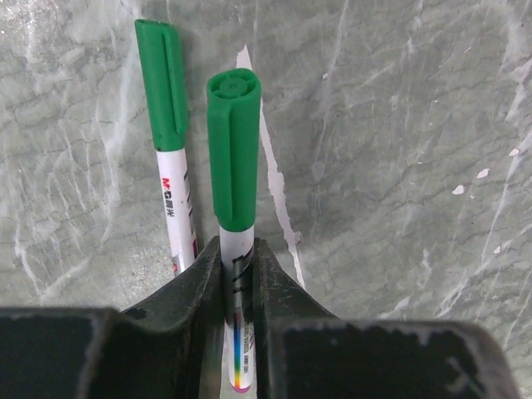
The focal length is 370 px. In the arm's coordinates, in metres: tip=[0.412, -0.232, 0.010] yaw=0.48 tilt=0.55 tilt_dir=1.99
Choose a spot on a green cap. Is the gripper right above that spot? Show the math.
Green cap: pixel (233, 86)
Where the gripper would land: (243, 243)
Gap right in the picture ≈ -0.002 m
Gap up in the picture ≈ 0.062 m
Picture right, in the arm's axes = (cos(yaw), sin(yaw)) = (cos(0.48), sin(0.48)) = (0.887, 0.462)
Picture up, in the arm's axes = (-sin(yaw), cos(yaw)) = (-0.462, 0.887)
Move = gap right · picture right + gap up · picture up = -0.002 · (0.887, 0.462) + 0.062 · (-0.462, 0.887) = (-0.030, 0.054) m
Goal = tip + move = (0.412, -0.232) + (-0.030, 0.054) = (0.382, -0.178) m
Length of the move = √((-0.030)² + 0.054²) = 0.062 m
Lined up (within 0.02 m)? 0.062 ≥ 0.02, so no
